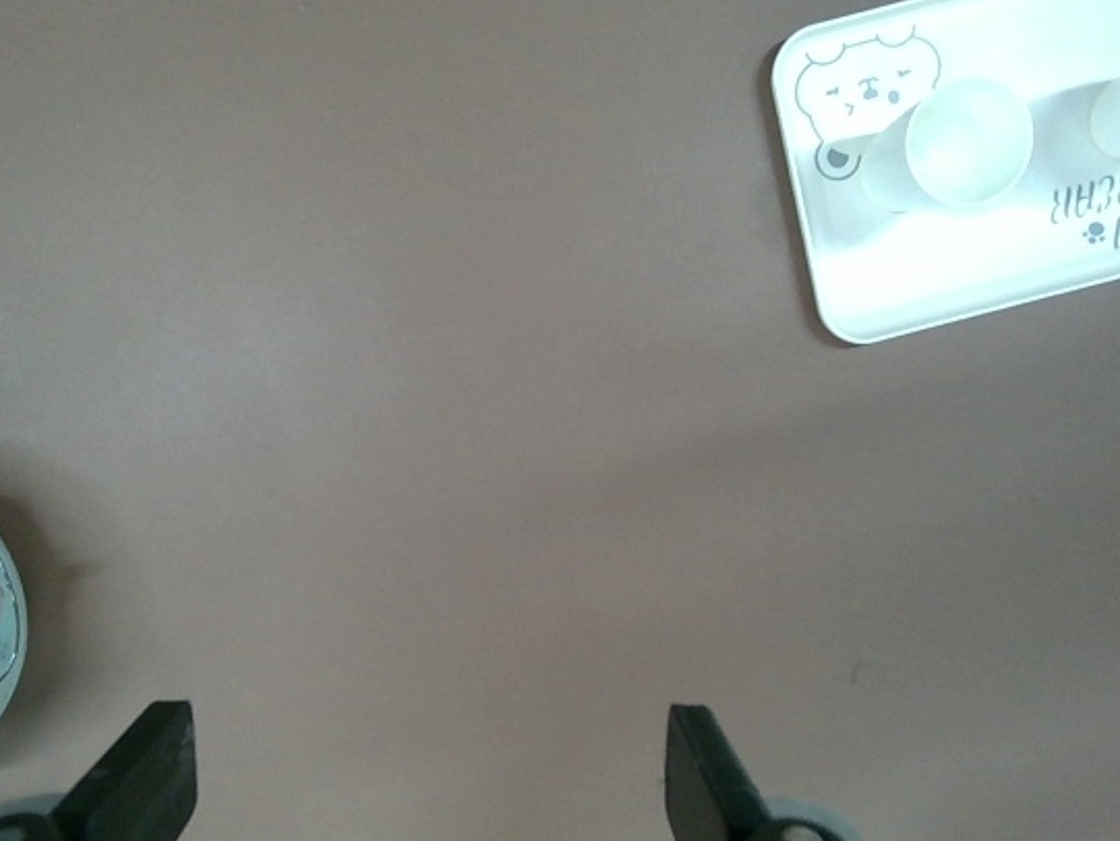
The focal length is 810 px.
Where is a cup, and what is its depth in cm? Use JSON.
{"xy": [959, 150], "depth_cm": 49.1}
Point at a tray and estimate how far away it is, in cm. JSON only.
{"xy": [1046, 30], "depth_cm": 55.2}
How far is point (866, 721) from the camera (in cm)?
61.4
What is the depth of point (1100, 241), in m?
0.570
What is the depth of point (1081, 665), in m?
0.611
